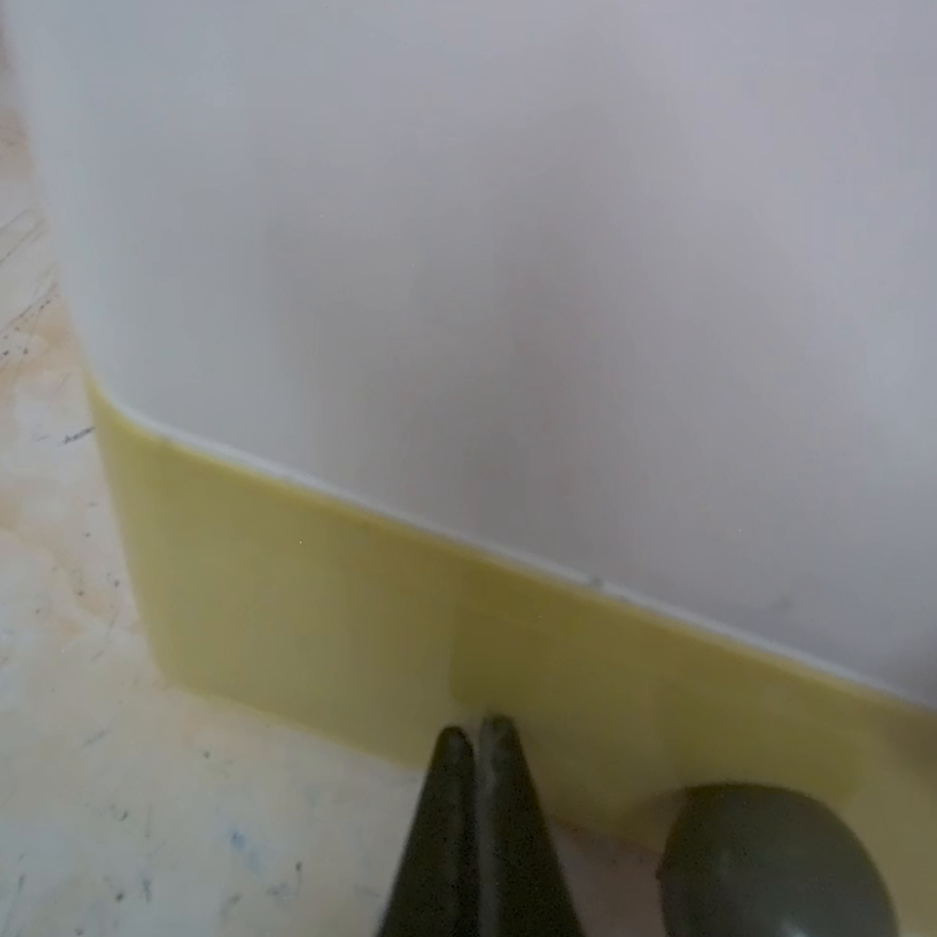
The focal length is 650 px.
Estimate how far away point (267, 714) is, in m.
0.12
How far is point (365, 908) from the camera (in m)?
0.10
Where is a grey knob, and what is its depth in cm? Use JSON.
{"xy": [775, 888], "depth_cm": 8.7}
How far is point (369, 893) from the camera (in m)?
0.11
